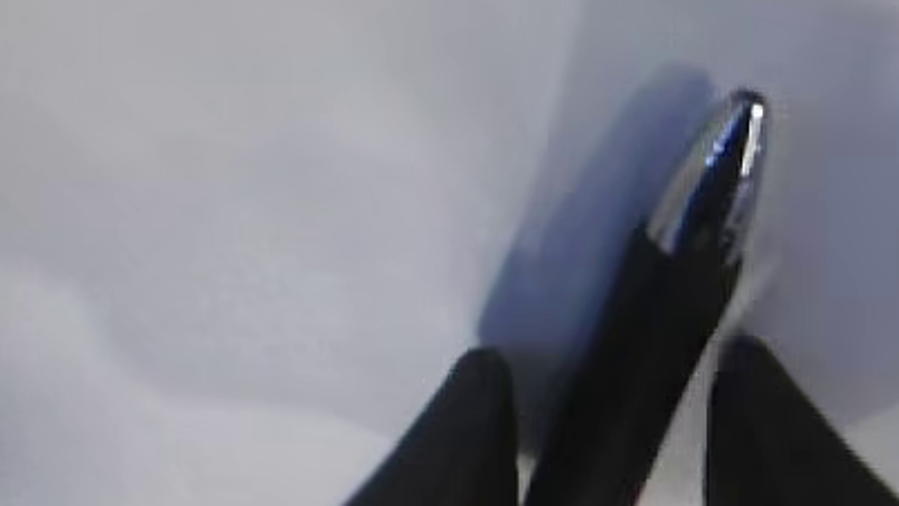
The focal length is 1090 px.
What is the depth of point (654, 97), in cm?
10.4
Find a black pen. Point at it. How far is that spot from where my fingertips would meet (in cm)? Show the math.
Where the fingertips would meet: pixel (604, 380), depth ≈ 12.1 cm
Black pen: pixel (663, 314), depth ≈ 10.2 cm
Ahead = object depth - fingertip depth = 10.2 - 12.1 = -1.9 cm
Right of the fingertips ≈ 0.6 cm
Down from the fingertips ≈ -1.0 cm
Straight-line distance = √(ahead² + right² + down²) = √((-1.9)² + 0.6² + (-1.0)²) = 2.2 cm
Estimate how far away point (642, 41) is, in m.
0.10
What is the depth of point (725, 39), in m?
0.10
